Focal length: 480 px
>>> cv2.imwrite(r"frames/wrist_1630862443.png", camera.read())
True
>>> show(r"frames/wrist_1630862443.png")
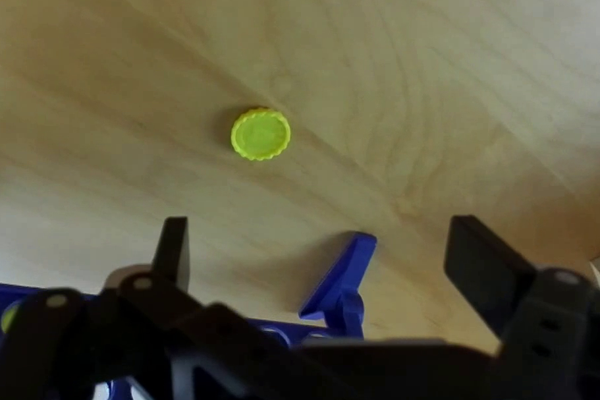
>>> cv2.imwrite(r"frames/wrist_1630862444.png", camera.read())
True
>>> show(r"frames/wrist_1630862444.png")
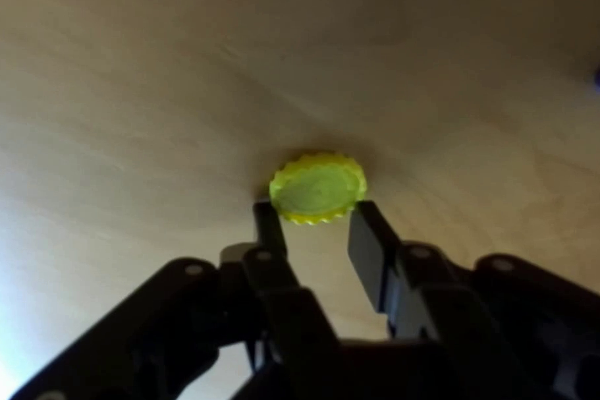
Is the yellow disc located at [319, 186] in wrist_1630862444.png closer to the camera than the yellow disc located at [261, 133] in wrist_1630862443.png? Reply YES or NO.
YES

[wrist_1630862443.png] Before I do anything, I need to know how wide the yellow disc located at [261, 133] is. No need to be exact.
3 centimetres

